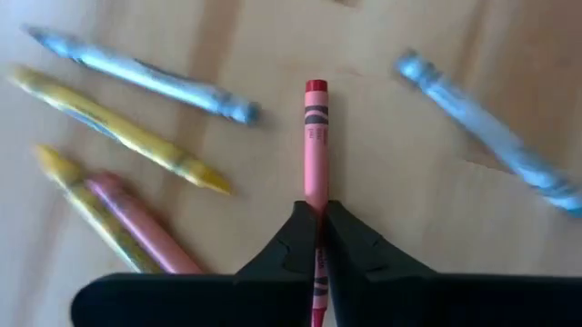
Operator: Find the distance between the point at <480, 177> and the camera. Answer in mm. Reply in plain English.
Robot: The range from the camera to the point at <480, 177> is 110 millimeters.
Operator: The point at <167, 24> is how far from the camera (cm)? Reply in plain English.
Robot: Along the camera's viewing axis, the point at <167, 24> is 11.3 centimeters out.
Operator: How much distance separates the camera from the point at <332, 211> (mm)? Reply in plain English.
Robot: From where the picture was taken, the point at <332, 211> is about 94 millimeters away.
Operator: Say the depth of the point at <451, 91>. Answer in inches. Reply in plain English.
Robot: From the lens, the point at <451, 91> is about 4.2 inches away.
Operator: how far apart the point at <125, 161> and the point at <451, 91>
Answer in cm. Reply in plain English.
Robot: The distance separating the point at <125, 161> and the point at <451, 91> is roughly 12.5 centimeters.
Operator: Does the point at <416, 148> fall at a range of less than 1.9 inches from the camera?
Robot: no
